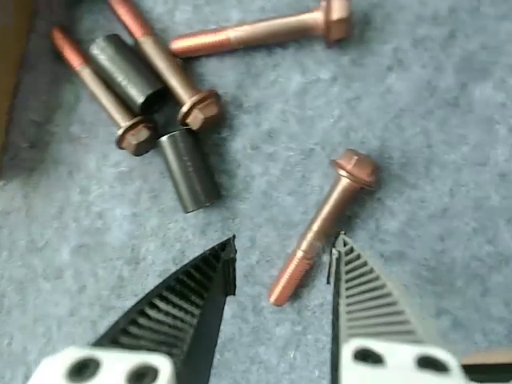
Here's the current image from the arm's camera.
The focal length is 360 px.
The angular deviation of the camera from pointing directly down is 16°.
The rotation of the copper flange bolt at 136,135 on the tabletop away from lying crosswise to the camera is 50°.
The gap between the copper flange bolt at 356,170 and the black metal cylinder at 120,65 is 7.6 cm.
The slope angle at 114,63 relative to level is 3°.
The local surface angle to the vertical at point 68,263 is 90°.
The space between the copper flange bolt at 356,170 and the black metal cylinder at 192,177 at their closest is 3.7 cm.
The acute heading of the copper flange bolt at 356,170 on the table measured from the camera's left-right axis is 67°.
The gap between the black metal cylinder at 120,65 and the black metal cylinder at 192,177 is 1.4 cm.
